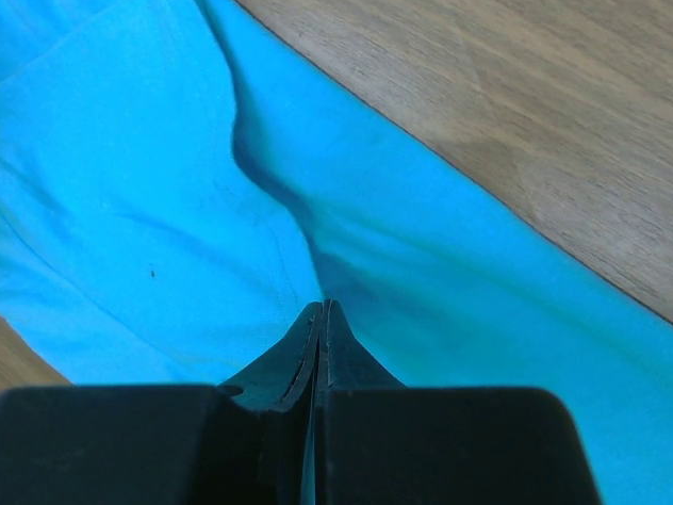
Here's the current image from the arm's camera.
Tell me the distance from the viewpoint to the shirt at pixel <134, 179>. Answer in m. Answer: 0.194 m
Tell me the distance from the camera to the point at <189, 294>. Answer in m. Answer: 0.195 m
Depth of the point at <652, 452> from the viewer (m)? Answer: 0.153 m
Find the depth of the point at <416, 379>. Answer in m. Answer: 0.176 m
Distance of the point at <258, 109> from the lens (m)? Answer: 0.170 m
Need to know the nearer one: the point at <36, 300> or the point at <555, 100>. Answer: the point at <555, 100>
